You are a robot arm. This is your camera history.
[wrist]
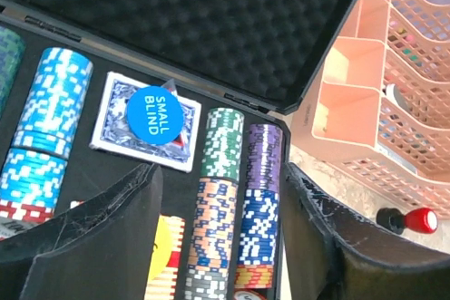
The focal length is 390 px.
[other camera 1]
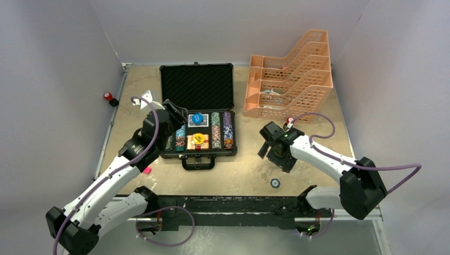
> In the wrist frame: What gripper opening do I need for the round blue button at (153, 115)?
4.9 cm.
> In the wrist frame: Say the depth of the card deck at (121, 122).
31.2 cm.
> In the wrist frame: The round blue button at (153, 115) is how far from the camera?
31.8 cm.
